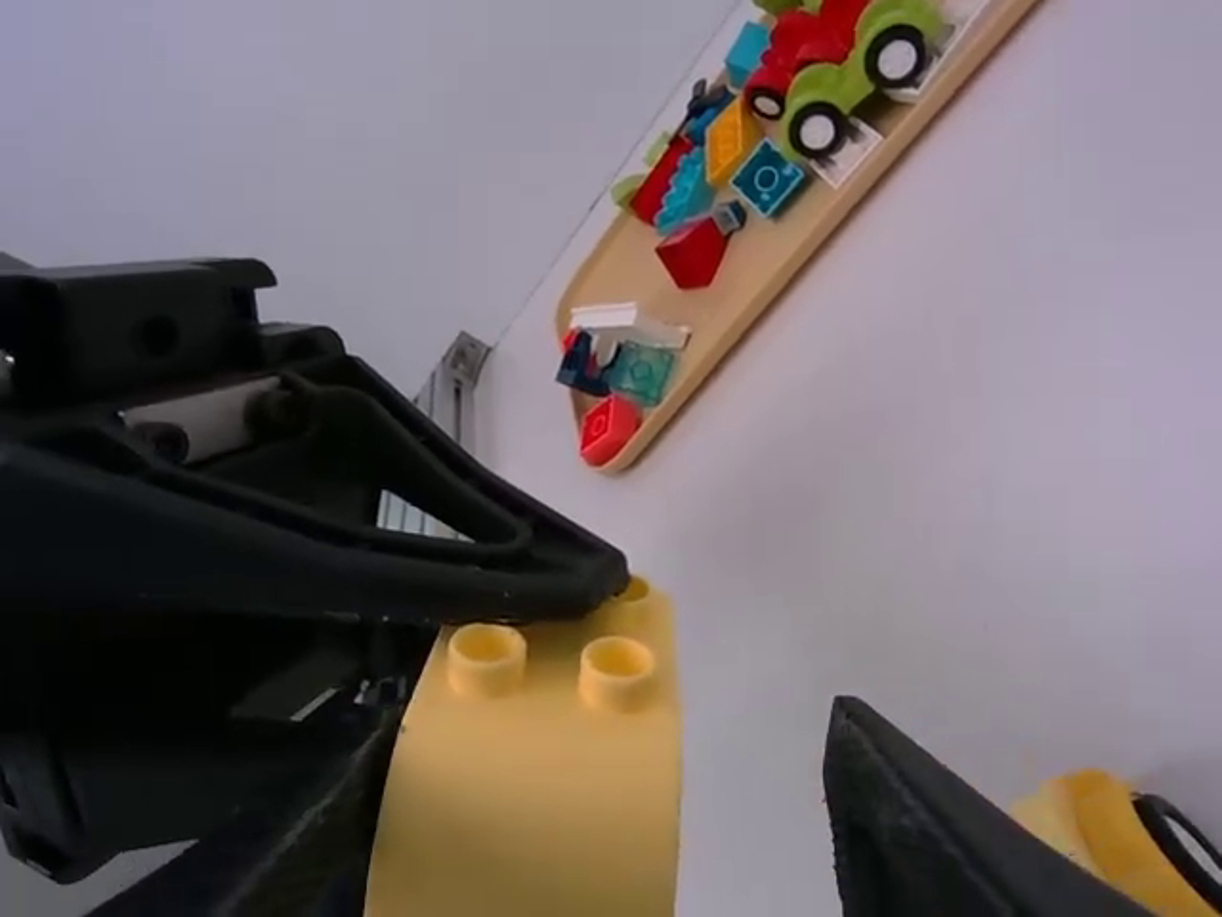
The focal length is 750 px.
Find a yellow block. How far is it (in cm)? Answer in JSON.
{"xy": [531, 797], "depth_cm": 7.5}
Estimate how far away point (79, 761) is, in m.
0.11
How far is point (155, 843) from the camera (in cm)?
11.6
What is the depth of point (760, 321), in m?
0.41
